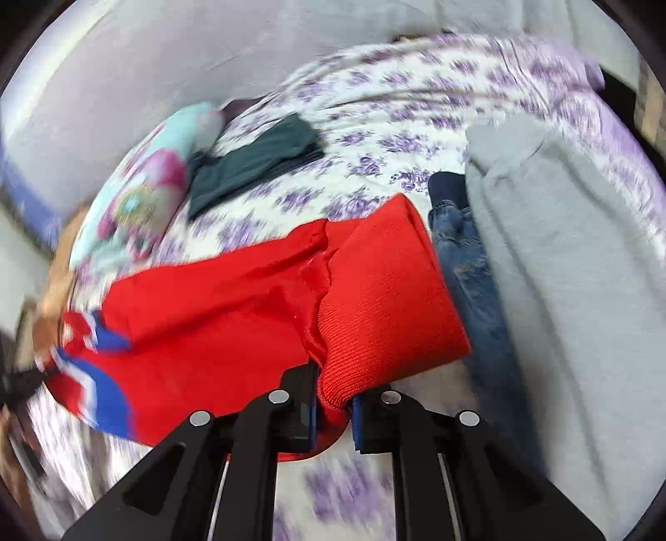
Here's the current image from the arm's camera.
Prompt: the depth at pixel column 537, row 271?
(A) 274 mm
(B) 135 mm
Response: B

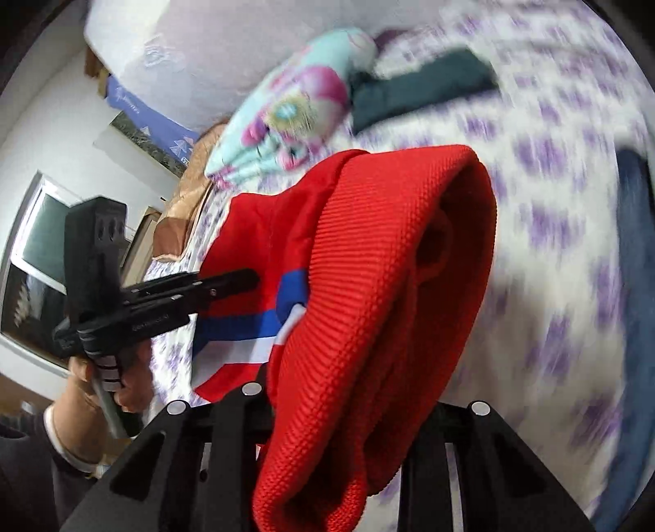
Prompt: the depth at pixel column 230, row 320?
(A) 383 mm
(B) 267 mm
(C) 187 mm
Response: C

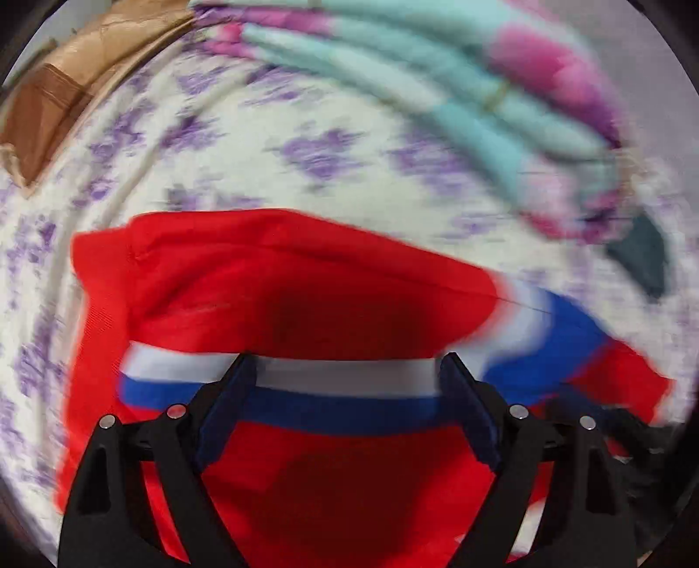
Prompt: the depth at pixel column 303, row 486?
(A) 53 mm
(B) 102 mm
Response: B

